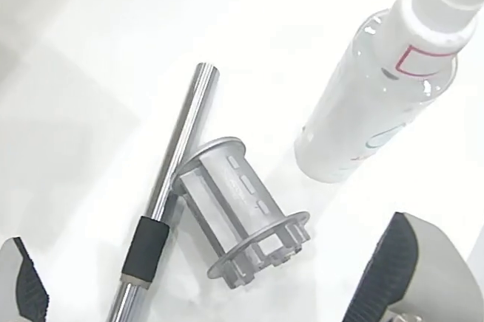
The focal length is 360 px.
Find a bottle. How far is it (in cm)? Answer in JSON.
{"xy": [397, 63], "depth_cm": 11.3}
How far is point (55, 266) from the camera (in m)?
0.208
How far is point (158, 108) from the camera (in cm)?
23.0
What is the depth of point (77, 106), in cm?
23.0
